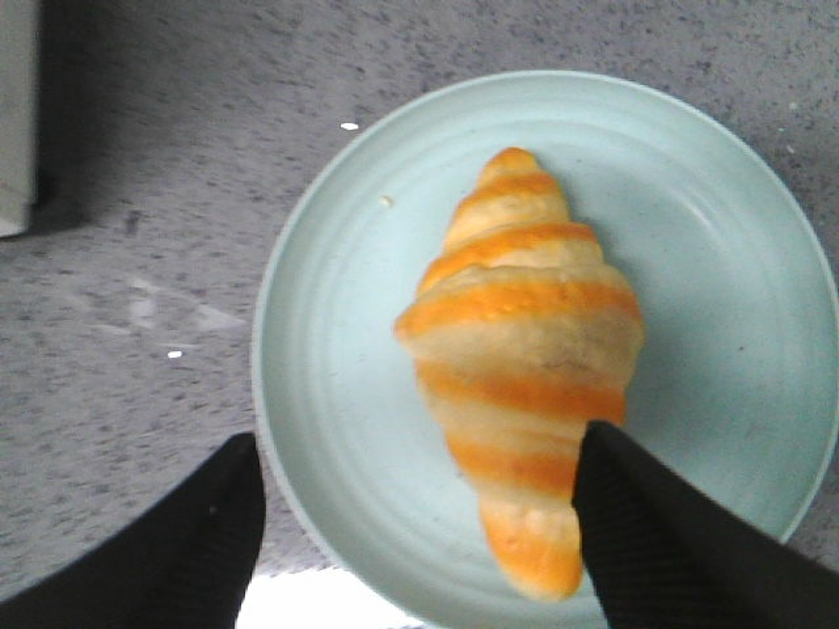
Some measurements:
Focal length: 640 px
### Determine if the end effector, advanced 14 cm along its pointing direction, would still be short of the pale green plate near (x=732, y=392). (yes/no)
no

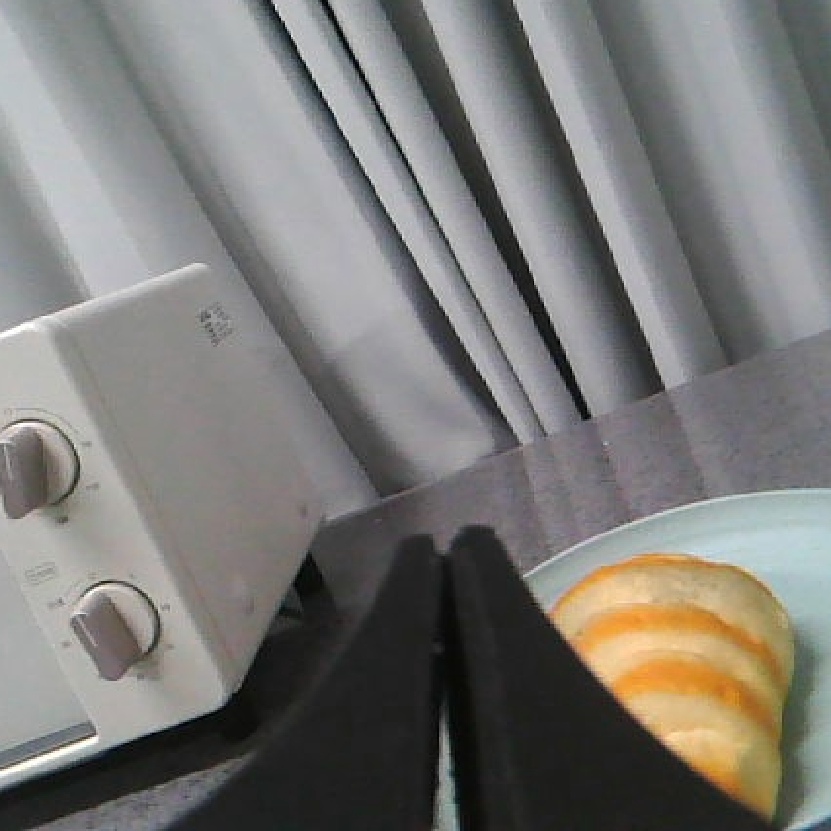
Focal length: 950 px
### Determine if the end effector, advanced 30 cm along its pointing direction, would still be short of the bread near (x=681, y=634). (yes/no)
no

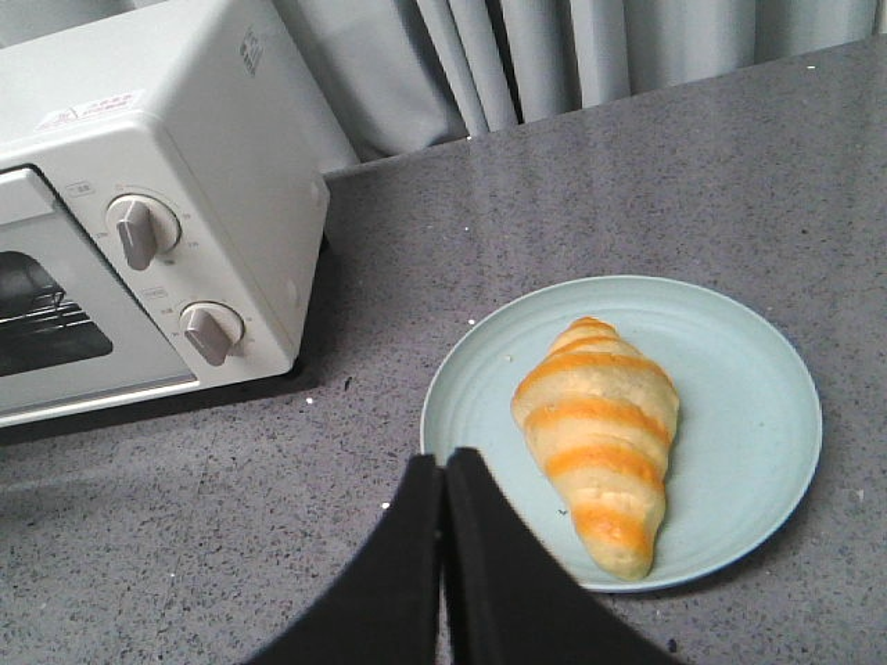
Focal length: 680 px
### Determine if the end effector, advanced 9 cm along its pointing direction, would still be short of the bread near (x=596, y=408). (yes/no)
yes

